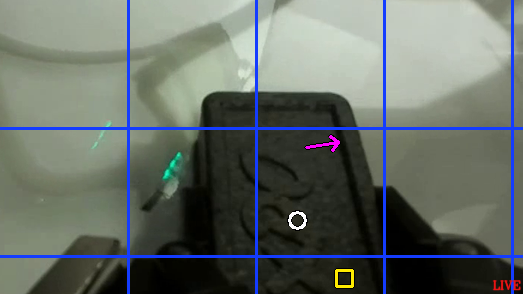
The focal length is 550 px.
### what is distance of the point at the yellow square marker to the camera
14.0 cm

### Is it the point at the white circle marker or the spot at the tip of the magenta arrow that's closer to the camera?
The point at the white circle marker

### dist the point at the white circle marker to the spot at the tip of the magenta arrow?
3.5 cm

